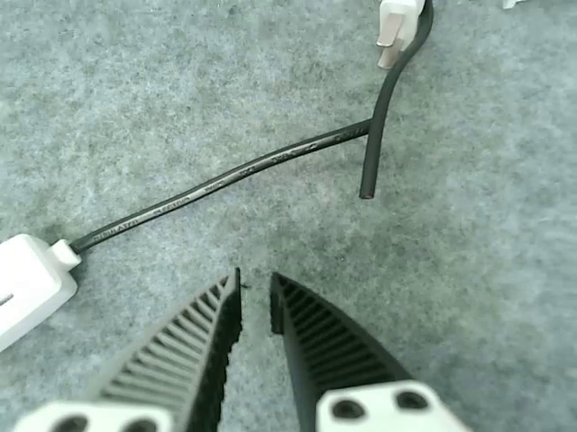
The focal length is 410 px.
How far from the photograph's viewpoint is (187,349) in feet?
0.299

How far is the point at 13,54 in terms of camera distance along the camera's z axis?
0.629 ft

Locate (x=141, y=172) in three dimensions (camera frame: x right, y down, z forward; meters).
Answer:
(-0.062, -0.019, 0.175)

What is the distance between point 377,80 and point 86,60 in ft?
0.434

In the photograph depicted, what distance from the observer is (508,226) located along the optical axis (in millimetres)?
158

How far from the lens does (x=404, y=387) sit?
7.7cm

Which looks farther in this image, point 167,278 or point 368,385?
point 167,278

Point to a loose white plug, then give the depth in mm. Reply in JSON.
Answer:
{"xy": [397, 27], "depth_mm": 166}

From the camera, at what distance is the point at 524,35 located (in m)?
0.175

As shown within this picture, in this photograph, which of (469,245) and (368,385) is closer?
(368,385)

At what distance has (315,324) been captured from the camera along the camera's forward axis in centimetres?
10.2

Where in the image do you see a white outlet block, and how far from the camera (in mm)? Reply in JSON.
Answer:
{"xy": [27, 286], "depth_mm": 148}

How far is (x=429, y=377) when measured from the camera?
0.489 feet

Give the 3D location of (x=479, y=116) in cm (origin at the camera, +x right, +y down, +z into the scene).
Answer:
(7.9, -4.1, 16.9)

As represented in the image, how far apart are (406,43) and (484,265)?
97mm

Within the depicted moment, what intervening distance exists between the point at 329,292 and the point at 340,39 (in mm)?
111

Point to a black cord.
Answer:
(217, 183)

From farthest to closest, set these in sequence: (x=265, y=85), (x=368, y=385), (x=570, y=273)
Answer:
(x=265, y=85)
(x=570, y=273)
(x=368, y=385)

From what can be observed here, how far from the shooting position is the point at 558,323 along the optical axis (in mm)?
150

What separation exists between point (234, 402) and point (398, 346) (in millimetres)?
65
